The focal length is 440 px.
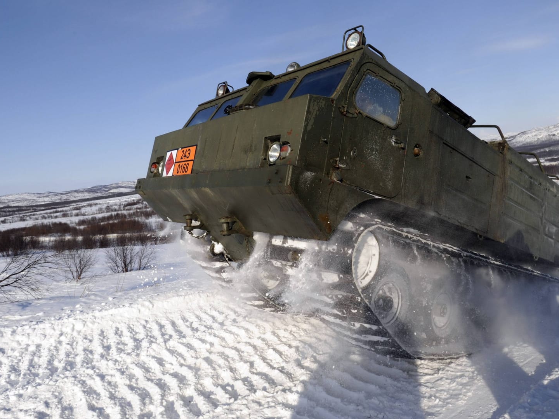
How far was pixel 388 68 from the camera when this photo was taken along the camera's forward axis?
376 centimetres

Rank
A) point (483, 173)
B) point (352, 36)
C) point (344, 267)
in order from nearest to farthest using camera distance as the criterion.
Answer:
point (344, 267) → point (352, 36) → point (483, 173)

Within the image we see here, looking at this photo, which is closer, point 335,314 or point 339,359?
point 335,314

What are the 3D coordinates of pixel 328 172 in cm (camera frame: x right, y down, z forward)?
(36, -26, 312)

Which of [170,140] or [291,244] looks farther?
[170,140]

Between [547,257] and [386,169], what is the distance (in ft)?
12.1

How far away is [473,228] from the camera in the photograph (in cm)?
434

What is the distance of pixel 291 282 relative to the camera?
3.83 meters

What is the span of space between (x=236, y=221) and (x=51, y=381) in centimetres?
231

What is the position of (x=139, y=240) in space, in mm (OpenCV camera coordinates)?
(-8265, 1850, 26488)

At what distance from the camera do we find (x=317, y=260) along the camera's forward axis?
3425mm

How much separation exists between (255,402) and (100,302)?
3986 mm

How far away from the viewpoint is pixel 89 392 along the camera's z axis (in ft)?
13.2

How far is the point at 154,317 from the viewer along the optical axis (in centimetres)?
612

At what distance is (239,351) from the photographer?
15.7 ft

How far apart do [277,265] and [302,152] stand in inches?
54.6

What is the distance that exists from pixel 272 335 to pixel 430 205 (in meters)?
2.50

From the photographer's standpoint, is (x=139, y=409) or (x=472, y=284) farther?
(x=472, y=284)

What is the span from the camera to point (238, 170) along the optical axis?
11.2ft

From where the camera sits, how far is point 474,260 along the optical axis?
448 cm

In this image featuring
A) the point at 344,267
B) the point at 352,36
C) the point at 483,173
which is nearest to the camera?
the point at 344,267

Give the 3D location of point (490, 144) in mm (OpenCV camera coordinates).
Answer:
(2456, -761, 4927)

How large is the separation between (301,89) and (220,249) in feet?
6.64
